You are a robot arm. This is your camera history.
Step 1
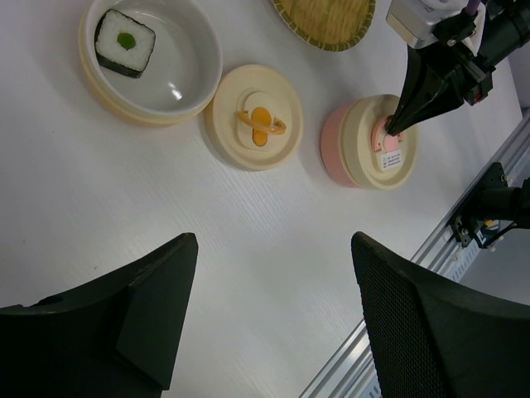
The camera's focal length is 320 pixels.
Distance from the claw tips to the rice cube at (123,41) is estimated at 22.5 cm.
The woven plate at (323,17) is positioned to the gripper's right.
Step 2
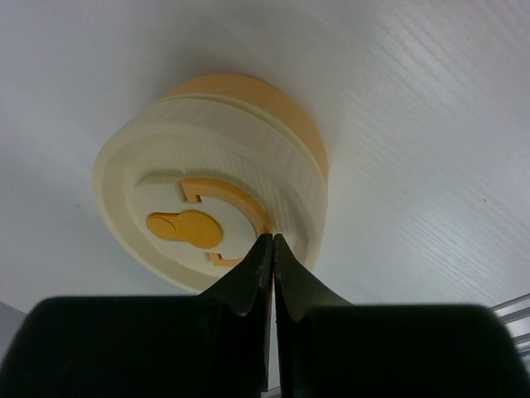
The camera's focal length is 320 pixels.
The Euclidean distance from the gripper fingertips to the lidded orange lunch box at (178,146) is 5.8 cm.
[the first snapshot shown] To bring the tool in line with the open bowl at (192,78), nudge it left.
